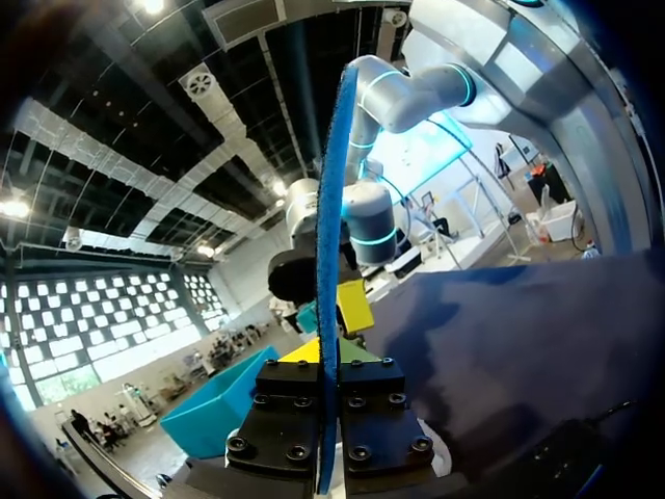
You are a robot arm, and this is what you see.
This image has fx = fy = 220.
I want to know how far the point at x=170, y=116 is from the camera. Approx. 3.30 metres
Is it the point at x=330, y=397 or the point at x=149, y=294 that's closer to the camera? The point at x=330, y=397
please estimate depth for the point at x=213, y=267 Approx. 8.09 metres
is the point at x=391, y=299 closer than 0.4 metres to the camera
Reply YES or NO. NO
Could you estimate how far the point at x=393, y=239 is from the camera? Approx. 0.44 metres
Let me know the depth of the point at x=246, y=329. Approx. 7.20 metres
